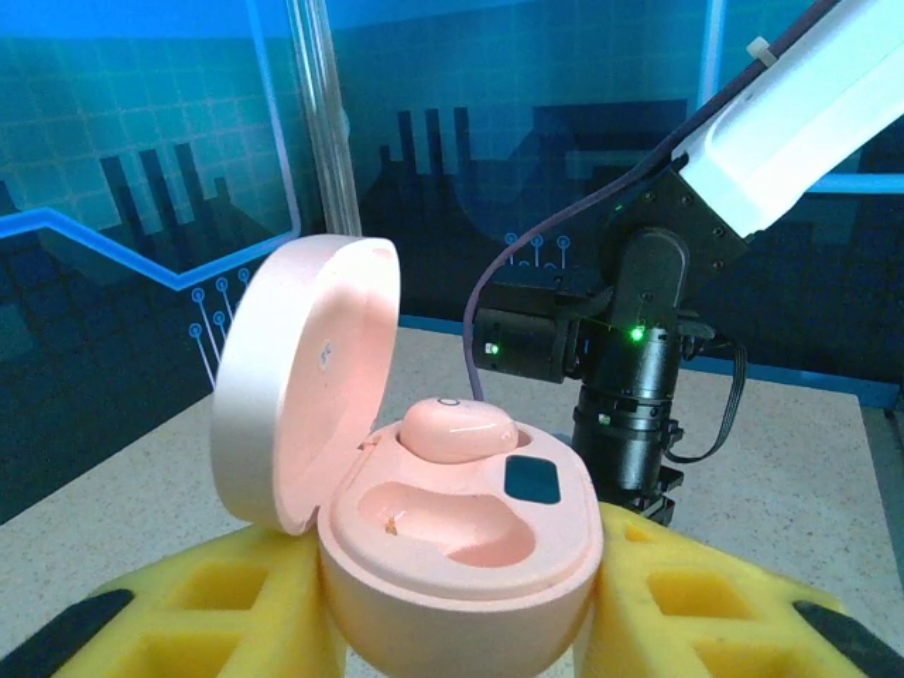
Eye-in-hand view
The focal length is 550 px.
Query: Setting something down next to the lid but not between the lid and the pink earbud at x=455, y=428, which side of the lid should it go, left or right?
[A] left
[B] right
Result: A
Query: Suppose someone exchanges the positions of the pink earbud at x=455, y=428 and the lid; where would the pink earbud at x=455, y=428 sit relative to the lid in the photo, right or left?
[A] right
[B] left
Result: B
